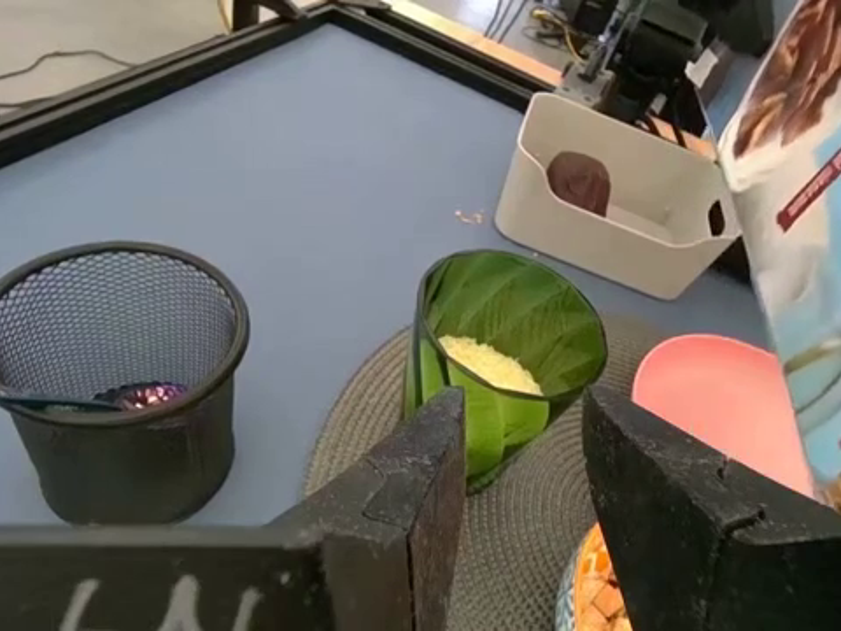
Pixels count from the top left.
**Question:** In image coordinates where y increases downward, which object has the smaller y value: the dark red fruit at x=580, y=179 or the green cup?
**Answer:** The dark red fruit.

**Question:** Laying a cloth over one half of the frame, left or right, which half leaves the dark red fruit at x=580, y=179 covered?
**Answer:** Right.

**Question:** Moving the green cup and the dark red fruit at x=580, y=179 only sideways so that one eclipses the other as seen from the camera, which does the eclipsing, the green cup or the dark red fruit at x=580, y=179?
**Answer:** The green cup.

